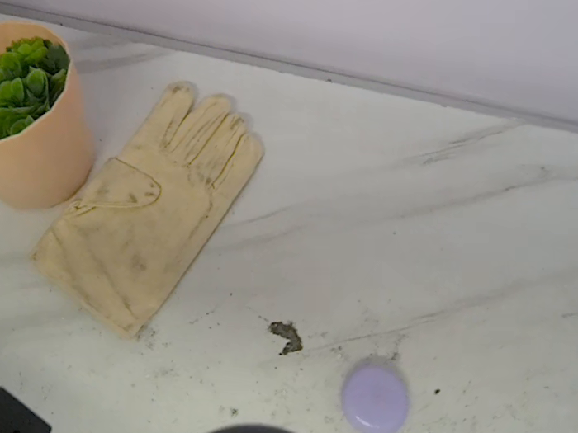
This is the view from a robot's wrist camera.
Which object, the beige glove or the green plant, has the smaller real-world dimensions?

The green plant.

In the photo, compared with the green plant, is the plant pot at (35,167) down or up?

Down.

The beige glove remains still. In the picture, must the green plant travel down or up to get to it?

Down.

